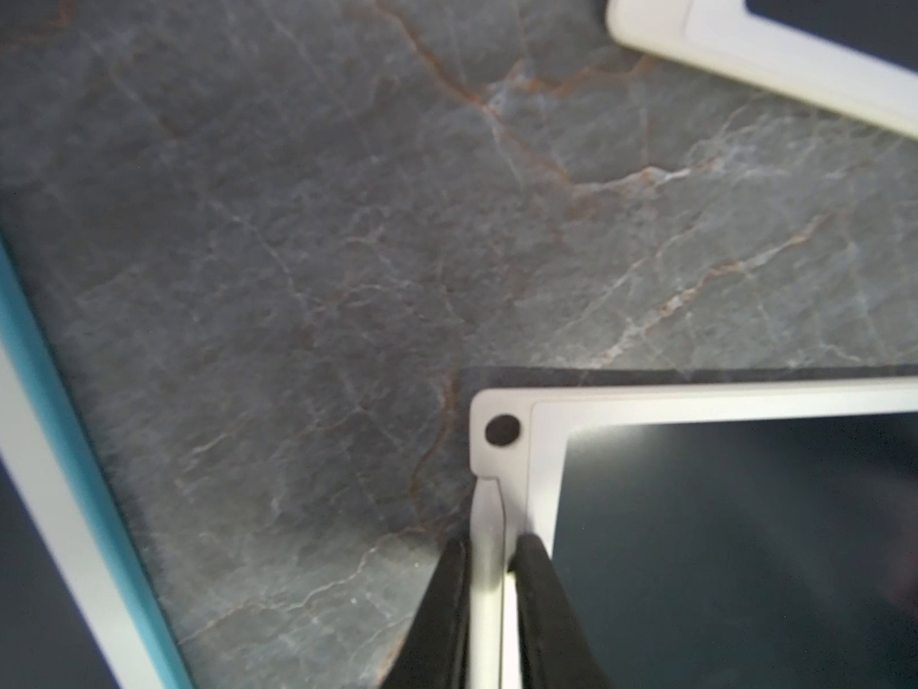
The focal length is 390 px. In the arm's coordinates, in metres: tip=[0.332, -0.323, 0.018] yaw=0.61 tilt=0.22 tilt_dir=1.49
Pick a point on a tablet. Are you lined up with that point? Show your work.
Tablet: at (845, 558)
Going straight down, the gripper lands at: (482, 557)
Error right in the picture ≈ 0.103 m
Error up in the picture ≈ -0.011 m
Picture right, in the arm's axes = (cos(yaw), sin(yaw)) = (cos(0.61), sin(0.61)) = (0.820, 0.573)
Picture up, in the arm's axes = (-sin(yaw), cos(yaw)) = (-0.573, 0.820)
Move = error right × picture right + error up × picture up = 0.103 × (0.820, 0.573) + (-0.011) × (-0.573, 0.820) = (0.091, 0.050) m
Goal = tip + move = (0.332, -0.323) + (0.091, 0.050) = (0.423, -0.273) m
Length of the move = √(0.091² + 0.050²) = 0.104 m
Lined up (within 0.02 m)? 0.104 ≥ 0.02, so no
